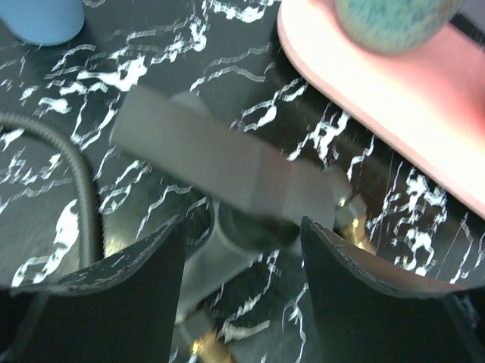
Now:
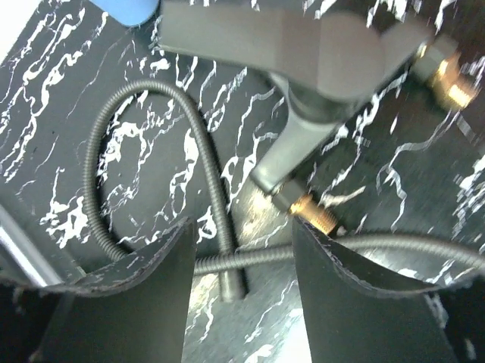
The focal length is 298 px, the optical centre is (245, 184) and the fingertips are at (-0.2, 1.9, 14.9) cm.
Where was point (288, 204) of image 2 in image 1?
[190, 341]
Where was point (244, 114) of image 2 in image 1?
[153, 204]
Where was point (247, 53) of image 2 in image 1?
[221, 181]
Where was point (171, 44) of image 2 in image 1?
[127, 141]
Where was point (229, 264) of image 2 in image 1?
out of view
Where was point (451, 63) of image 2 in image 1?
[361, 221]
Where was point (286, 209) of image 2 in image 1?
[186, 349]
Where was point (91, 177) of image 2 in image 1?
out of view
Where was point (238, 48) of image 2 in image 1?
[212, 173]
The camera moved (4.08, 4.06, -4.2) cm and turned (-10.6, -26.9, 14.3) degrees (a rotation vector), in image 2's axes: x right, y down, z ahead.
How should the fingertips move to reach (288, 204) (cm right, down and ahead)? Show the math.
In image 1: (190, 341)
Lens distortion: small
Without the rotation = (190, 341) rotated by (10.6, 26.9, -14.3) degrees = (364, 273)
Parallax in x = 364 − 288 = 76 px
Pixels from centre = 364 − 245 = 119 px
Depth = (focal length × move right − pixels from centre × move ahead) / parallax = (298 × 4.08 − 119 × (-4.2)) / 76 = (1215.84 − (-499.8)) / 76 = 1715.64 / 76 = 22.6 cm
Right of the camera = (x − centre x) × depth / focal length = (288 − 245) × 22.6 / 298 = 3.3 cm
Down from the camera = (y − centre y) × depth / focal length = (204 − 184) × 22.6 / 298 = 1.5 cm
Offset = (right, down, depth) − fingertips = (3.3, 1.5, 22.6) − (-0.2, 1.9, 14.9) = (3.5, -0.4, 7.7) cm
Between the fingers? no
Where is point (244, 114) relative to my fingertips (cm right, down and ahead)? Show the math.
In image 1: (153, 204)
Lens distortion: small
Without the rotation = (153, 204) rotated by (10.6, 26.9, -14.3) degrees = (296, 153)
Parallax in x = 296 − 244 = 52 px
Pixels from centre = 296 − 245 = 51 px
Depth = (focal length × move right − pixels from centre × move ahead) / parallax = (298 × 4.08 − 51 × (-4.2)) / 52 = (1215.84 − (-214.2)) / 52 = 1430.04 / 52 = 27.5 cm
Right of the camera = (x − centre x) × depth / focal length = (244 − 245) × 27.5 / 298 = -0.1 cm
Down from the camera = (y − centre y) × depth / focal length = (114 − 184) × 27.5 / 298 = -6.5 cm
Offset = (right, down, depth) − fingertips = (-0.1, -6.5, 27.5) − (-0.2, 1.9, 14.9) = (0.1, -8.4, 12.6) cm
Between the fingers? no
